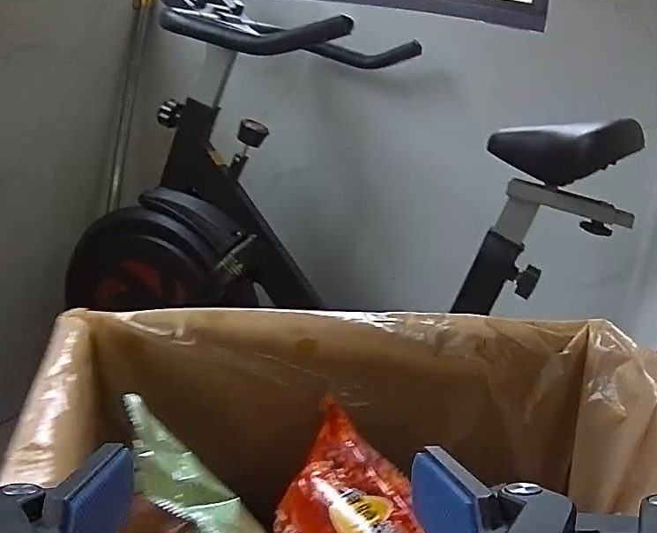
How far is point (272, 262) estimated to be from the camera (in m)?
1.128

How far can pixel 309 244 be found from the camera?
1.383 m

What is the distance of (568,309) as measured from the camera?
3.830ft

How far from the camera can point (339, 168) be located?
131.9cm

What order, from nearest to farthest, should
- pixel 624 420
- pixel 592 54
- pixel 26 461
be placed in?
pixel 26 461, pixel 624 420, pixel 592 54

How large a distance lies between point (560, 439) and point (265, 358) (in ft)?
0.590

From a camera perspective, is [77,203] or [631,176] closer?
[631,176]

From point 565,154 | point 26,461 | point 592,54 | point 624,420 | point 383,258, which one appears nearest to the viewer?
point 26,461

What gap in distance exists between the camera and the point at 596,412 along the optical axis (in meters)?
0.338

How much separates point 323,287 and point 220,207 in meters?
0.340

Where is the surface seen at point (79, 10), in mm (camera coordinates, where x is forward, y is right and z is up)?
(1220, -514, 549)

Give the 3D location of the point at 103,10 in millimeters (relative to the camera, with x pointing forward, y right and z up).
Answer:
(1276, -481, 566)

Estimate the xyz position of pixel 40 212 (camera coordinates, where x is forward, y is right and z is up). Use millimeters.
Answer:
(1261, -602, 117)

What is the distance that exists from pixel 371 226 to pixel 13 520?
124.7 cm

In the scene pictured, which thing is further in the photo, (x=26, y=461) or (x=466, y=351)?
(x=466, y=351)

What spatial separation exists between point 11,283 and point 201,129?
1.704ft

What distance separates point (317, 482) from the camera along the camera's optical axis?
27.5 cm

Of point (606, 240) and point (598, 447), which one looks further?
point (606, 240)

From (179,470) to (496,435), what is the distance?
0.602 ft

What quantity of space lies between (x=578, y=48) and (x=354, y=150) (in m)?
0.493

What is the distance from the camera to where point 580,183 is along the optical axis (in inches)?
41.03

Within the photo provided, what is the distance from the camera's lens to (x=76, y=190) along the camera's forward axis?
1.344 m

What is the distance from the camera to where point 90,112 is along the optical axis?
4.368 feet
